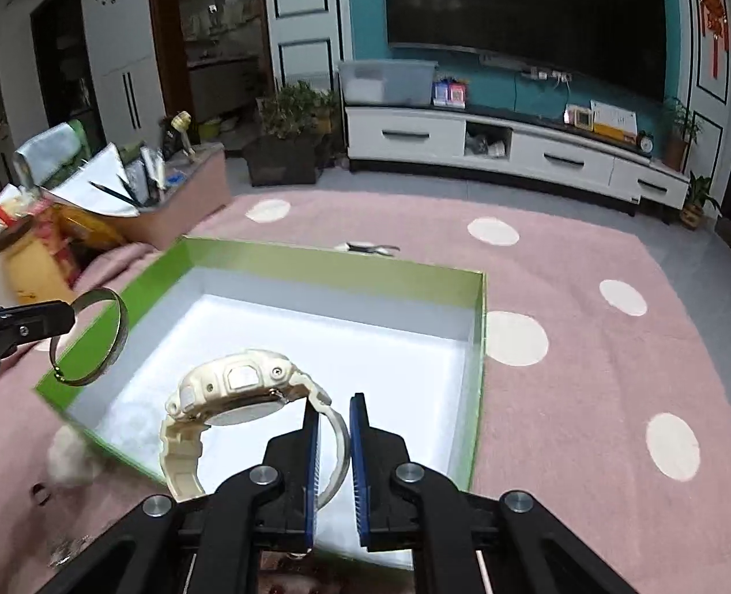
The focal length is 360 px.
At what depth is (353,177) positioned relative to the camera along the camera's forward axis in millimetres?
1800

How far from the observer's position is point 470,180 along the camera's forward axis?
5.805ft

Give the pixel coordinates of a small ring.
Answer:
(40, 494)

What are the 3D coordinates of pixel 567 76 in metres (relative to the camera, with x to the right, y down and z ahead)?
(1.152, -1.236, 1.462)

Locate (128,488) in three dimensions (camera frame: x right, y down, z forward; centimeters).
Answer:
(-16.6, 13.6, 18.3)

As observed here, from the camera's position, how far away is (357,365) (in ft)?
0.912

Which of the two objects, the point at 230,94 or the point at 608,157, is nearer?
the point at 608,157

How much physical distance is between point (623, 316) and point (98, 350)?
511 mm

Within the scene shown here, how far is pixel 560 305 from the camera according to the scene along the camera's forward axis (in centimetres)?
33.5

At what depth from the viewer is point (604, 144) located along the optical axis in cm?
139.8

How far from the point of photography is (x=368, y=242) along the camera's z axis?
1.412 ft

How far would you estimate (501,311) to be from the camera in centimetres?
32.9

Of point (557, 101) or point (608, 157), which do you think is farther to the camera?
point (557, 101)

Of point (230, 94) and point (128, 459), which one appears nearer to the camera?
point (128, 459)

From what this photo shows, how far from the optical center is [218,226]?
0.480 meters

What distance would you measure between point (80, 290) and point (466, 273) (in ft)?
1.494

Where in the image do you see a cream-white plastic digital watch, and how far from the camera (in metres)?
(233, 385), 0.098 metres

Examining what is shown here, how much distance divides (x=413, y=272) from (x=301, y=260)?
9.2 centimetres

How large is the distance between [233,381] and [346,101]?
5.975 ft
